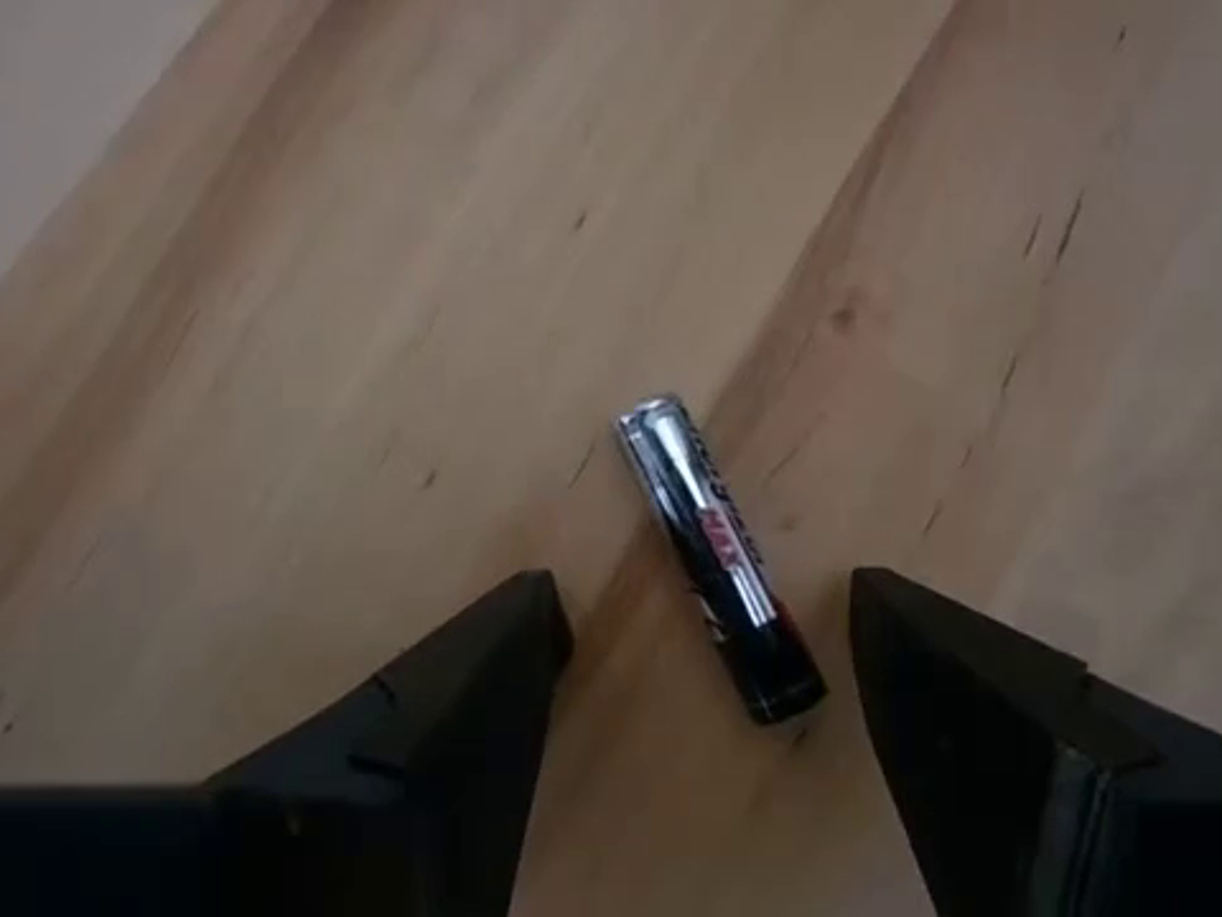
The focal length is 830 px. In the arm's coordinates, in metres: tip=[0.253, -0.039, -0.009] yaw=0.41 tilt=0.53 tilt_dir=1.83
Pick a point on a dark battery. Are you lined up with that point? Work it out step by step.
Dark battery: pixel (721, 554)
Where the gripper would land: (690, 609)
Offset right in the image ≈ 0.003 m
Offset up in the image ≈ 0.007 m
Image right, in the arm's axes = (cos(yaw), sin(yaw)) = (cos(0.41), sin(0.41)) = (0.917, 0.399)
Image up, in the arm's axes = (-sin(yaw), cos(yaw)) = (-0.399, 0.917)
Move = offset right × image right + offset up × image up = 0.003 × (0.917, 0.399) + 0.007 × (-0.399, 0.917) = (0.000, 0.008) m
Goal = tip + move = (0.253, -0.039) + (0.000, 0.008) = (0.253, -0.031) m
Distance to move = √(0.000² + 0.008²) = 0.008 m
Lined up (within 0.02 m)? 0.008 < 0.02, so yes
